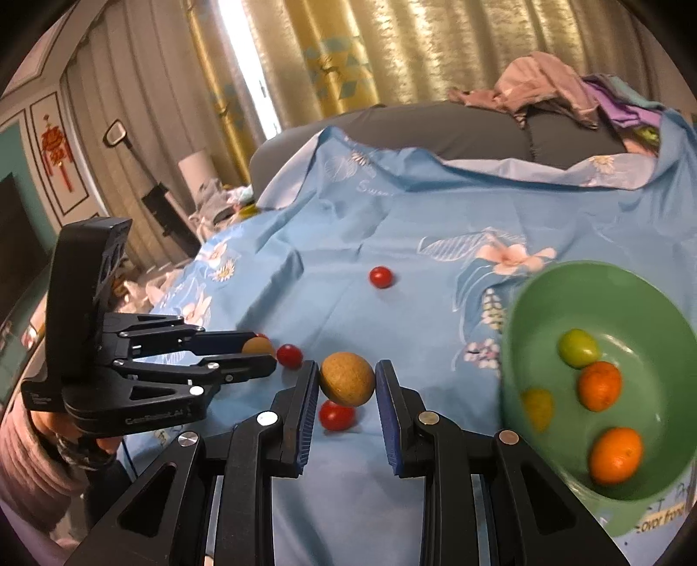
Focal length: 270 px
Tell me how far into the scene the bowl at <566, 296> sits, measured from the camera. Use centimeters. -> 18.0 cm.
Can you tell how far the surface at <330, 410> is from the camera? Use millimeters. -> Depth: 200 mm.
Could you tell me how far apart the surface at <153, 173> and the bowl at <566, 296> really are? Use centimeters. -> Best guess: 190.5 cm.
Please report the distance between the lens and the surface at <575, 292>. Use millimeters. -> 176 mm from the camera.
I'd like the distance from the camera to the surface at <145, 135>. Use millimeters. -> The depth is 1034 mm.
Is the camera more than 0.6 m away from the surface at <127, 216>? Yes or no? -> yes
